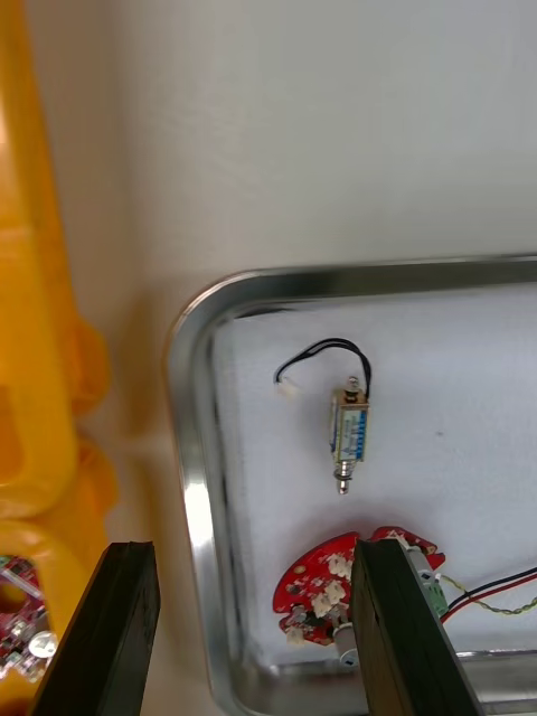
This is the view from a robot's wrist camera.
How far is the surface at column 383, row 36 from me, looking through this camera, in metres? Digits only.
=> 0.160
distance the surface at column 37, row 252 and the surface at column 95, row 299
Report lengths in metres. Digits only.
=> 0.070
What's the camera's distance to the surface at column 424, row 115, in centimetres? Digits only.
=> 16.9
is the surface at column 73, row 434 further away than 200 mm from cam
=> No
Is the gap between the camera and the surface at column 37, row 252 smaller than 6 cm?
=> No
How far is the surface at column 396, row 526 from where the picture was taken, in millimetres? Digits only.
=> 228
